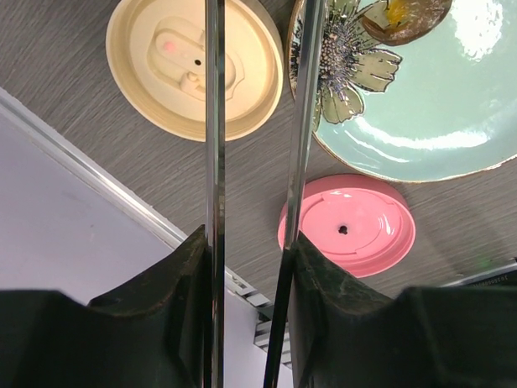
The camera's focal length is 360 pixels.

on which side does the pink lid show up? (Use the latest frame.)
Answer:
right
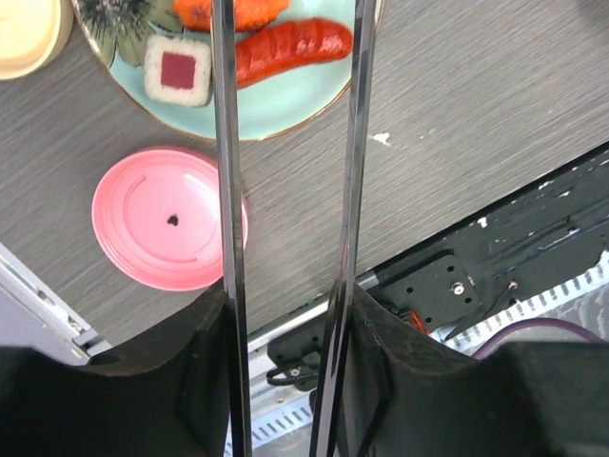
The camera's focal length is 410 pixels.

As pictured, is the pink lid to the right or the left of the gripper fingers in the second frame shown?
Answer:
left
